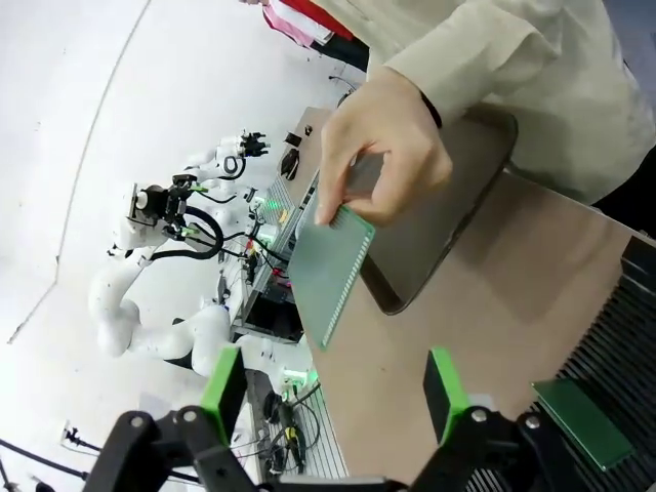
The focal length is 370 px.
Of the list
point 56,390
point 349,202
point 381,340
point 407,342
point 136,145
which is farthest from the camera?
point 136,145

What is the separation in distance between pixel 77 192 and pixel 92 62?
4.179ft

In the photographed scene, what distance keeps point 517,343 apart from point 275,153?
2941mm

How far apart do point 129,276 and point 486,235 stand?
0.964 m

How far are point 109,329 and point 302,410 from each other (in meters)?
0.674

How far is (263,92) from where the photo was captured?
9.927 ft

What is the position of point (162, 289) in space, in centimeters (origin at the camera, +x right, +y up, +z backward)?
(-176.4, -36.1, -363.2)

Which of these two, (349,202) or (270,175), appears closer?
(349,202)

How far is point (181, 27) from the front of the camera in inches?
101.95

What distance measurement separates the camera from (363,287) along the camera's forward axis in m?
0.825

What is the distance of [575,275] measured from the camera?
0.378 meters

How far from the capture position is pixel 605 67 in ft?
0.994

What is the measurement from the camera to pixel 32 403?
2.094 metres

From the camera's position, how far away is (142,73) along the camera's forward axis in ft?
8.812

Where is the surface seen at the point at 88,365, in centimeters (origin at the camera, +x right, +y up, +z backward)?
(-222.4, -102.0, -279.7)

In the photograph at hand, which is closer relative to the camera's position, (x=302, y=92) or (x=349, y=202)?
(x=349, y=202)

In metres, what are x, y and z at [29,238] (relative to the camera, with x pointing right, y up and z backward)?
(-3.240, 0.189, -3.034)

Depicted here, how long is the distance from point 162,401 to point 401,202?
5.265ft

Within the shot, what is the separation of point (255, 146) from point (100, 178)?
1924mm

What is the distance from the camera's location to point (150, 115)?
287.0cm

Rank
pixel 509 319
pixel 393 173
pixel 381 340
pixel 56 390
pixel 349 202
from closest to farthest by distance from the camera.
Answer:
pixel 393 173
pixel 349 202
pixel 509 319
pixel 381 340
pixel 56 390

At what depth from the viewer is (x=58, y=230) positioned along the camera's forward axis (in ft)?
10.171
